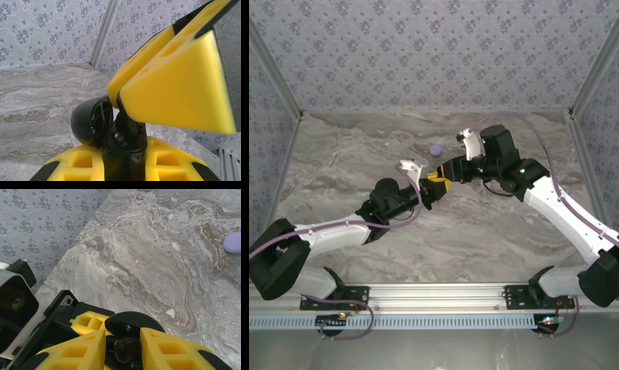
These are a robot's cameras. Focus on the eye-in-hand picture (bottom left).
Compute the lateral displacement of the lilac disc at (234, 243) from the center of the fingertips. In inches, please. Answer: Something like 9.4 in to the right.
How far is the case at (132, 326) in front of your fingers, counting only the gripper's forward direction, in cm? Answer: 0.6 cm.
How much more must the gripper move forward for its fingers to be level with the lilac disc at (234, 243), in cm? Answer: Looks like 23.9 cm.
